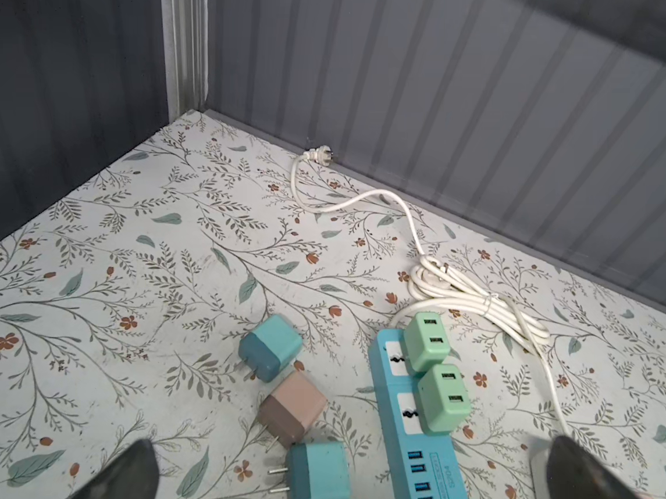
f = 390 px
Along the image's horizontal, which way should someone push the blue power strip to move it toward the pale blue rounded socket block at <271, 344>, left or right?
left
If you convert top-origin pixel y to y-up coordinates using y' = height - y, which has the smaller y', the pale blue rounded socket block at <271, 344> or the blue power strip?
the blue power strip
If this image were a map with north pointing down, which of the blue power strip or the pale blue rounded socket block at <271, 344> would lie further north?
the blue power strip
Suppose wrapping paper unrolled sideways across the frame reached the blue power strip first and the pale blue rounded socket block at <271, 344> second. Which edge, right or left, did it start at?
right
